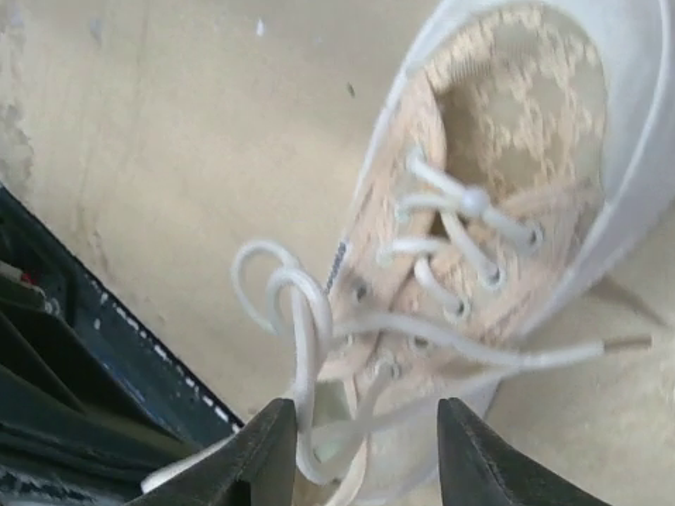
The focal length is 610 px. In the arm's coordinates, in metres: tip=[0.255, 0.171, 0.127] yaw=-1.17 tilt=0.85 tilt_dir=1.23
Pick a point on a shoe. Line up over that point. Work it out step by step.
Shoe: pixel (561, 95)
Spot straight below the gripper: (493, 339)
Gap right in the image ≈ 0.010 m
Gap up in the image ≈ 0.072 m
Image right, in the arm's axes = (cos(yaw), sin(yaw)) = (cos(-1.17), sin(-1.17)) = (0.390, -0.921)
Image up, in the arm's axes = (-sin(yaw), cos(yaw)) = (0.921, 0.390)
Move = gap right × image right + gap up × image up = 0.010 × (0.390, -0.921) + 0.072 × (0.921, 0.390) = (0.070, 0.019) m
New position = tip + move = (0.255, 0.171) + (0.070, 0.019) = (0.325, 0.190) m
Distance to move = √(0.070² + 0.019²) = 0.073 m
Already lined up (within 0.02 m)? 0.073 ≥ 0.02, so no
